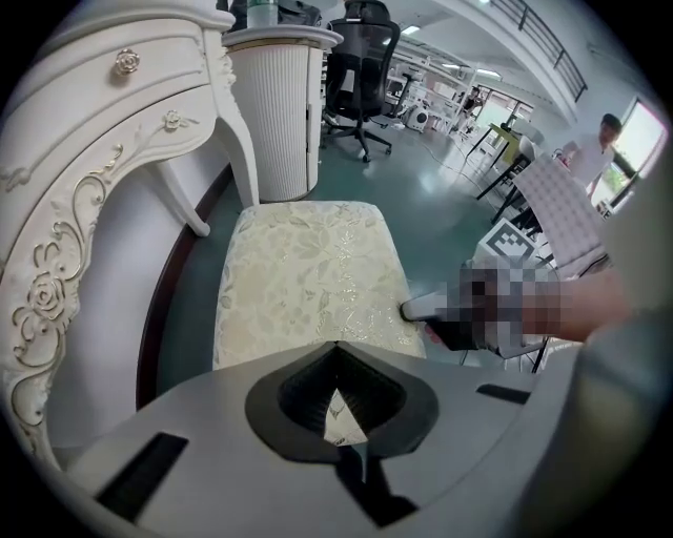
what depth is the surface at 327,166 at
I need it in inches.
~40.9 inches
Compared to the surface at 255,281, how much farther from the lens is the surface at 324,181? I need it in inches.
~30.1 inches
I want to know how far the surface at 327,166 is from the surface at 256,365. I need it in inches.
~48.9 inches
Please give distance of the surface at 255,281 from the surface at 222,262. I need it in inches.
~23.9 inches
